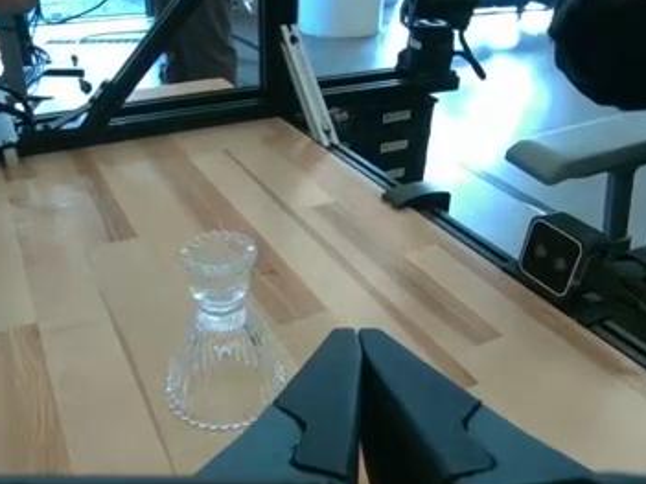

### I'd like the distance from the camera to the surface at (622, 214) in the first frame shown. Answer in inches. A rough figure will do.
~36 inches

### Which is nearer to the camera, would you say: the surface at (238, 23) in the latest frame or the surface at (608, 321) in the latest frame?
The surface at (608, 321) in the latest frame

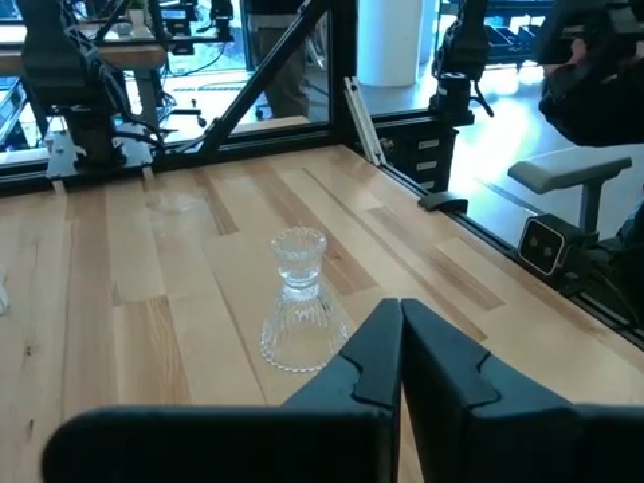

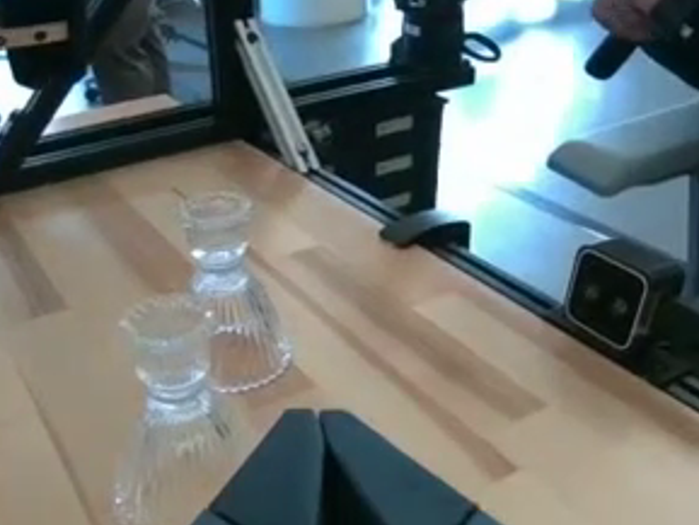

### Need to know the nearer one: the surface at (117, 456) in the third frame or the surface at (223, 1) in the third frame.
The surface at (117, 456) in the third frame

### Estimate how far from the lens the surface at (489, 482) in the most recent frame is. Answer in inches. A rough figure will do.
~14 inches

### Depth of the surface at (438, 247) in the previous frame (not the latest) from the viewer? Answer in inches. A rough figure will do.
~18 inches

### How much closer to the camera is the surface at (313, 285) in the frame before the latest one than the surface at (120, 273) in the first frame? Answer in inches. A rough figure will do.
5 inches

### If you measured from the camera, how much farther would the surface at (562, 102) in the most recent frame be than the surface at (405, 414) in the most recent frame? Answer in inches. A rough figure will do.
~125 inches

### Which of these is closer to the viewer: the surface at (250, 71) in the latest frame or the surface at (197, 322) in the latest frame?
The surface at (197, 322) in the latest frame

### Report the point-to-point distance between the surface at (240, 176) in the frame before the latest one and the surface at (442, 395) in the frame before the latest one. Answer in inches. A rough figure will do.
~24 inches

